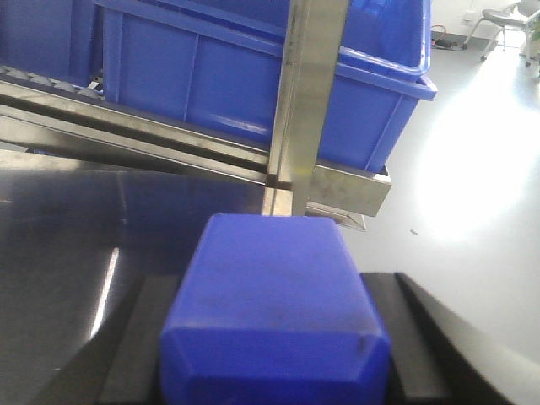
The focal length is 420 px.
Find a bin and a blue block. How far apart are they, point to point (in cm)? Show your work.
Bin: pixel (49, 38), depth ≈ 61.1 cm
Blue block: pixel (272, 324), depth ≈ 8.1 cm
Gap in the image plane ≈ 40.5 cm
Depth gap = 61.1 − 8.1 = 53.0 cm
Distance = √(gap in the image plane² + depth gap²) = √(40.5² + 53.0²) = 66.7 cm
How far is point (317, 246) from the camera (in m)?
0.119
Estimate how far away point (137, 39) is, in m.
0.563
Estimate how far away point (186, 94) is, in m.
0.600
